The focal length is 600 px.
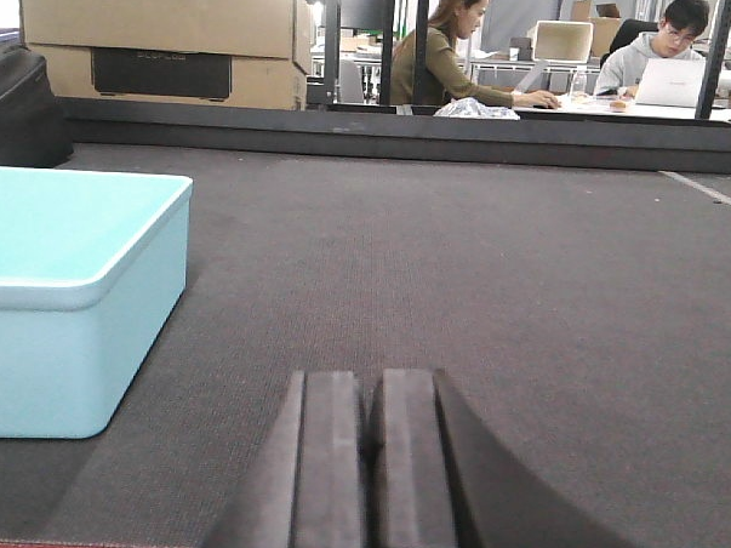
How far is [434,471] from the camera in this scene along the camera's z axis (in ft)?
0.286

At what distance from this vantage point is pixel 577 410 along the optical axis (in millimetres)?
404

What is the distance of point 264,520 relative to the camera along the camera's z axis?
0.078m

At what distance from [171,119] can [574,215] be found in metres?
0.716

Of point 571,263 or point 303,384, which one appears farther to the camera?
point 571,263

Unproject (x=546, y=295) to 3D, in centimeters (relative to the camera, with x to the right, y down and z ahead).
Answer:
(16.8, 1.9, 56.9)

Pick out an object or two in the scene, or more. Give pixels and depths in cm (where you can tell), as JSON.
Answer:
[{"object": "laptop", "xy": [674, 80]}, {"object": "blue bin", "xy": [73, 294], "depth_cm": 31.6}]

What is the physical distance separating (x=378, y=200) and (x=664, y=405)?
489mm

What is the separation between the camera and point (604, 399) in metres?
0.417

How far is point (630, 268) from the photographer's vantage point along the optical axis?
638 millimetres

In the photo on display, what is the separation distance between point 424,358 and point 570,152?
0.787 m

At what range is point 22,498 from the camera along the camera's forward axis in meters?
0.307

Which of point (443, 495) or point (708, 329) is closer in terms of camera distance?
point (443, 495)

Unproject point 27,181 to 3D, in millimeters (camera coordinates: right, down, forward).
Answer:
(-284, -78, 511)

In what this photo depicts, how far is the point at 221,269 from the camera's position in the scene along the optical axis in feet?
1.942

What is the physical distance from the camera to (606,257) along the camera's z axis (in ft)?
2.184

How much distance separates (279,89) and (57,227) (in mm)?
687

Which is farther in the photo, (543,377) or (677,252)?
(677,252)
